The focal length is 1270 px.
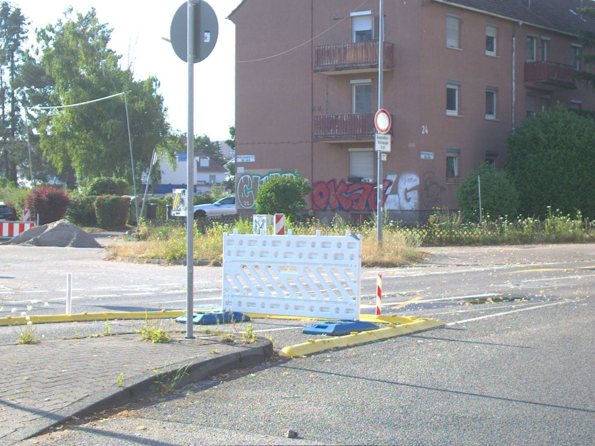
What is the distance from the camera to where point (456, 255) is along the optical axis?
3212 centimetres

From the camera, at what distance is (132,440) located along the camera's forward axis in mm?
7774

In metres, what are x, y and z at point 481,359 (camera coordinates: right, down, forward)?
(1.72, 1.27, 11.89)

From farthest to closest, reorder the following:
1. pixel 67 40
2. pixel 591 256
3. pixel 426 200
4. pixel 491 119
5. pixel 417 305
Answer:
pixel 67 40, pixel 491 119, pixel 426 200, pixel 591 256, pixel 417 305

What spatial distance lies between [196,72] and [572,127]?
137 ft

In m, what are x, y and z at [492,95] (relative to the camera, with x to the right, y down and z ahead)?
(8.30, -5.39, 54.25)

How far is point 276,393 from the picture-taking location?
32.1ft

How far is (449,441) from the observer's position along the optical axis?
803 centimetres

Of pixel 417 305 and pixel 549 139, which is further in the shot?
pixel 549 139

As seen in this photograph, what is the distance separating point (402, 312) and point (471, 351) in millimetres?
4398

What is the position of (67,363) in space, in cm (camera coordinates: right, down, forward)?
(-183, 111, 1016)

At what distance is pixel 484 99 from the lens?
5371cm

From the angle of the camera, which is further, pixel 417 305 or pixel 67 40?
pixel 67 40

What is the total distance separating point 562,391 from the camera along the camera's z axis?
9.99 m

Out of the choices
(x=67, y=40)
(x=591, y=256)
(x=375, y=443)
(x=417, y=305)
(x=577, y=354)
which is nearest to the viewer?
(x=375, y=443)

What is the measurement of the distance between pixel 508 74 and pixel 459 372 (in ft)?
150

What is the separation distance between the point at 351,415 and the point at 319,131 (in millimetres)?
45009

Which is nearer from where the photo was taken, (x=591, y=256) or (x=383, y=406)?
(x=383, y=406)

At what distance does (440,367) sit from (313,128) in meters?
42.6

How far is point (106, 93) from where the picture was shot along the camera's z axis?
74890mm

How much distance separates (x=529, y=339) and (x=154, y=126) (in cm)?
6158

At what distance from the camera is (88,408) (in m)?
8.58

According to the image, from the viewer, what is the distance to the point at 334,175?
53.1 meters
